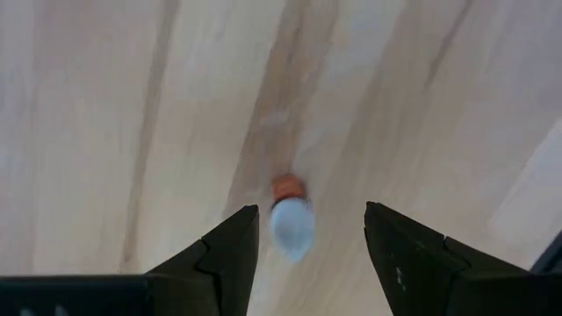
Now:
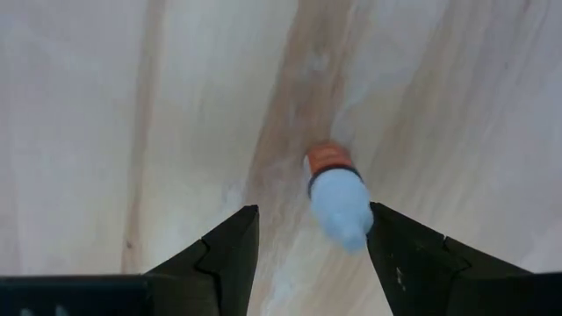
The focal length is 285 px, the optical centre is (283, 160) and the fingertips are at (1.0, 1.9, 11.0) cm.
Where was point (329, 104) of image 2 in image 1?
[290, 146]
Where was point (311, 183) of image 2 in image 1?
[273, 209]
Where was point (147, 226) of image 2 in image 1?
[143, 236]
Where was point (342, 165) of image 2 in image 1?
[298, 194]
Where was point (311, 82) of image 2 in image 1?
[276, 130]
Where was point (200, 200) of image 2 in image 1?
[188, 216]
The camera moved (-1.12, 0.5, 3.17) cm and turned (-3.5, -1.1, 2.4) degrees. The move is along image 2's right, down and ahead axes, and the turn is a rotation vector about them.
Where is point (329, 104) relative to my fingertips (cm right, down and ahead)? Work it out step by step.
Same point in image 1: (290, 146)
Lens distortion: small
Corrected for the turn = (290, 146) rotated by (3.5, 1.1, -2.4) degrees = (295, 128)
Shift in x = 295 - 329 = -34 px
Pixels from centre = 295 - 283 = 12 px
Depth = (focal length * move right - pixels from centre * move ahead) / shift = (285 * (-1.12) - 12 * 3.17) / (-34) = (-319.2 - 38.04) / (-34) = -357.24 / (-34) = 10.5 cm
Right of the camera = (x - centre x) * depth / focal length = (329 - 283) * 10.5 / 285 = 1.7 cm
Down from the camera = (y - centre y) * depth / focal length = (104 - 160) * 10.5 / 285 = -2.1 cm
Offset = (right, down, depth) - fingertips = (1.7, -2.1, 10.5) - (1.0, 1.9, 11.0) = (0.7, -4.0, -0.5) cm
Between the fingers? no
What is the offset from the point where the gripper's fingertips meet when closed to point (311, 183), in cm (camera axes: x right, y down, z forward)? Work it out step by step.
Same point in image 1: (273, 209)
Lens distortion: small
Corrected for the turn = (273, 209) rotated by (3.5, 1.1, -2.4) degrees = (280, 191)
Shift in x = 280 - 311 = -31 px
Pixels from centre = 280 - 283 = -3 px
Depth = (focal length * move right - pixels from centre * move ahead) / shift = (285 * (-1.12) - (-3) * 3.17) / (-31) = (-319.2 - (-9.51)) / (-31) = -309.69 / (-31) = 10.0 cm
Right of the camera = (x - centre x) * depth / focal length = (311 - 283) * 10.0 / 285 = 1.0 cm
Down from the camera = (y - centre y) * depth / focal length = (183 - 160) * 10.0 / 285 = 0.8 cm
Offset = (right, down, depth) - fingertips = (1.0, 0.8, 10.0) - (1.0, 1.9, 11.0) = (0.0, -1.1, -1.0) cm
Between the fingers? maybe
